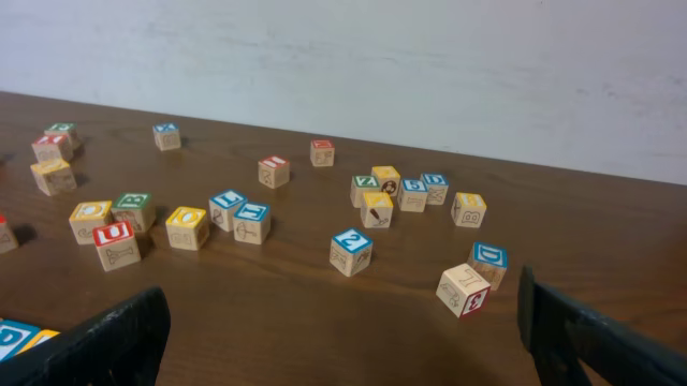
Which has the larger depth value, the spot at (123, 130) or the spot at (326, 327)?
The spot at (123, 130).
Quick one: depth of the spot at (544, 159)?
Approximately 22.4 inches.
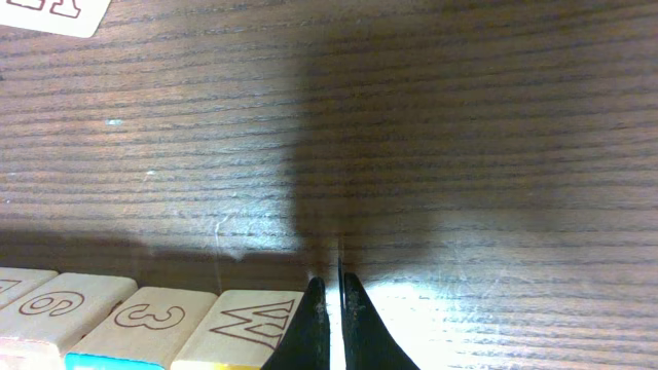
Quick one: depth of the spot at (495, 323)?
Approximately 3.8 inches.
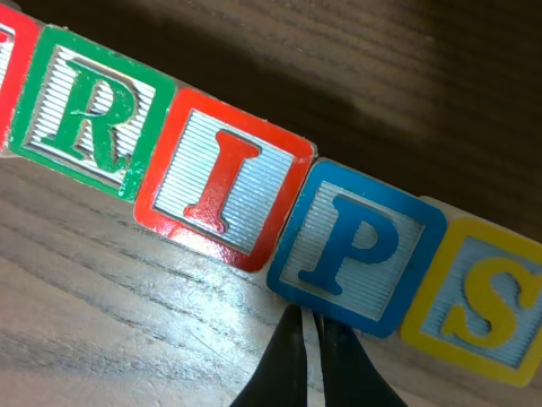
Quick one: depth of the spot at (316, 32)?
Approximately 3.8 inches.
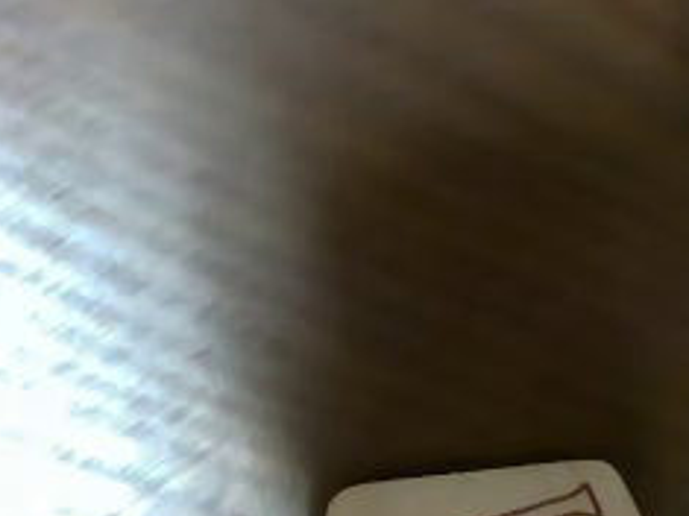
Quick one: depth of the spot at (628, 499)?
Approximately 3.5 inches.
